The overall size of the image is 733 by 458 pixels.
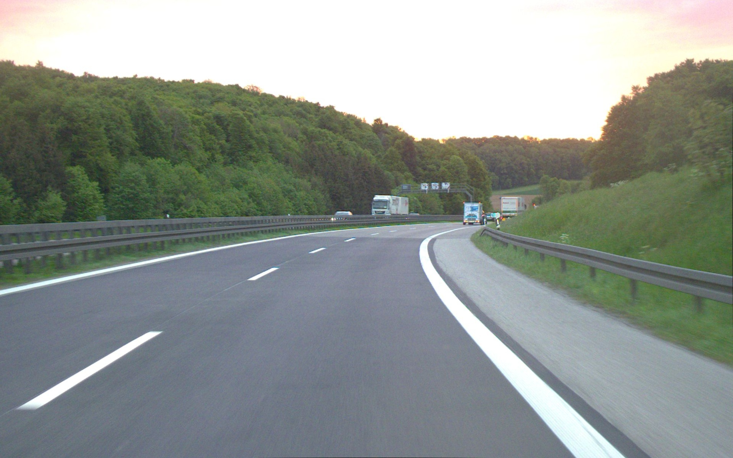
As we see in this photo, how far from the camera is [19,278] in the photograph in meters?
27.3

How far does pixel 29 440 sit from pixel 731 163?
95.0 feet

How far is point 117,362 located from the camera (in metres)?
12.9

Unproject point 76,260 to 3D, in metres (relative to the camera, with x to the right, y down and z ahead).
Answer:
(-7.20, 0.91, 32.79)

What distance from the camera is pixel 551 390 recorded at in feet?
36.6

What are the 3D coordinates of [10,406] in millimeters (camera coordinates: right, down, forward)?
(-2705, 1384, 9996)

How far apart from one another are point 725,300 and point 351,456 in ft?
26.3

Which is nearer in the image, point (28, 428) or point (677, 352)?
point (28, 428)

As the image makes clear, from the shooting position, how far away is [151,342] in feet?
48.4

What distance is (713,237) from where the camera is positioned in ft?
98.2

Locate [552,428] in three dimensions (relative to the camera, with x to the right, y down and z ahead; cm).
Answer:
(132, 143, 918)

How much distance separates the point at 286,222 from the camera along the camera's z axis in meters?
72.1

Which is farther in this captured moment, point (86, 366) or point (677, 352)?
point (677, 352)

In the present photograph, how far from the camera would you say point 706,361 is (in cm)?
1320

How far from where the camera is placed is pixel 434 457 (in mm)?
8152

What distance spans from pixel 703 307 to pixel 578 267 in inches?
488

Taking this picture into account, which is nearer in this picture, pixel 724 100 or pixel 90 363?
pixel 90 363

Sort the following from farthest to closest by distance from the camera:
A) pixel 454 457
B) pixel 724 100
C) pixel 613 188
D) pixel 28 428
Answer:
pixel 613 188, pixel 724 100, pixel 28 428, pixel 454 457

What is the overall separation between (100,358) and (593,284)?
12.5 metres

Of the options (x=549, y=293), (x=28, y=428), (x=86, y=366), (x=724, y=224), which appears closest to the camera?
(x=28, y=428)

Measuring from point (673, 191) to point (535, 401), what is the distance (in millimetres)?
35460

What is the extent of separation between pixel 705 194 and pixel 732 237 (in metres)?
7.80

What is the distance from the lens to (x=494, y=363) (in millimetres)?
13028
